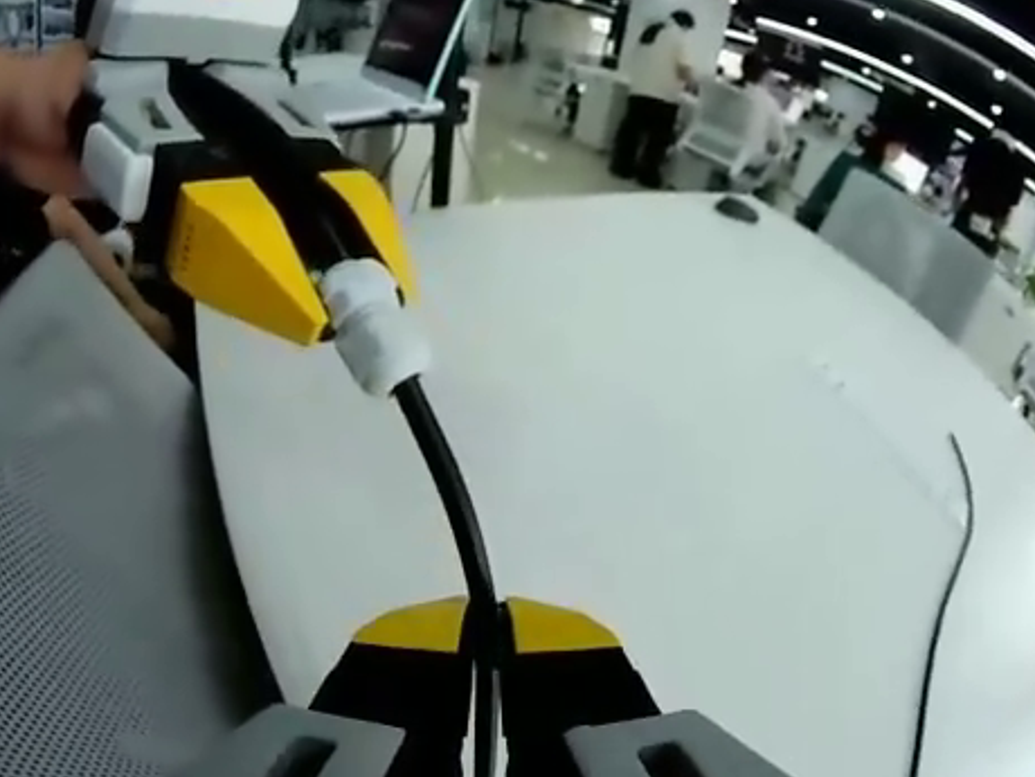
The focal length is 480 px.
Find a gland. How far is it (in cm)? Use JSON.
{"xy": [370, 323], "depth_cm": 10.3}
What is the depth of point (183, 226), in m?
0.095
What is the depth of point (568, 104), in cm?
391.9
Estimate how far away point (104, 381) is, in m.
0.251
